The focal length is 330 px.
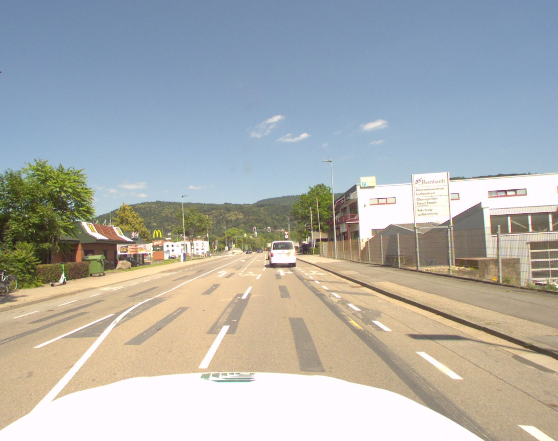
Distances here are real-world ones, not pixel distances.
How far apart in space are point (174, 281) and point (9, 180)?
1017 centimetres

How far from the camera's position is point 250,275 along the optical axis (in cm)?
1756

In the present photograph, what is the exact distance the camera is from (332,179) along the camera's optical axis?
32.7 meters

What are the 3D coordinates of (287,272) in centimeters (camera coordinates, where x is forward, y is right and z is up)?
(1893, 35, -291)

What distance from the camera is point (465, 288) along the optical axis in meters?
10.00

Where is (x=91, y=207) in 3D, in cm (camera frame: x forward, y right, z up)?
(2012, -1223, 86)

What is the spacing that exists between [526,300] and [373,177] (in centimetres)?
4012

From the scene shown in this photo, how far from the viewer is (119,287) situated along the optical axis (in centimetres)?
1478

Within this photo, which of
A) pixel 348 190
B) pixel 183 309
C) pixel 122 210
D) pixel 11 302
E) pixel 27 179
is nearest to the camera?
pixel 183 309

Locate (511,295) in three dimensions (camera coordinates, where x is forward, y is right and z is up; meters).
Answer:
(8.48, 5.15, -1.71)

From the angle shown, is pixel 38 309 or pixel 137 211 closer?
pixel 38 309

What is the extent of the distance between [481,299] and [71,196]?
21830 mm

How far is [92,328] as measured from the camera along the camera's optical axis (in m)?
6.20

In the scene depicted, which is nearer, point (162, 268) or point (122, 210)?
point (162, 268)

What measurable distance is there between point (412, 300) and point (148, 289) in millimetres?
9743

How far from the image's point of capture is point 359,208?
1835 inches

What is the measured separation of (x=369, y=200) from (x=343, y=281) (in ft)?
111

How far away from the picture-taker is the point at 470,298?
8.48 m

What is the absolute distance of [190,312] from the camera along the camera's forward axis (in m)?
7.70

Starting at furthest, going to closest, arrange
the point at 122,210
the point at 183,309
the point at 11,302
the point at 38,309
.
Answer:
the point at 122,210
the point at 11,302
the point at 38,309
the point at 183,309

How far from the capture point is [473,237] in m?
20.8

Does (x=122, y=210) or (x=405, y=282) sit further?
(x=122, y=210)

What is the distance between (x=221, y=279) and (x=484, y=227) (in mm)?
14362
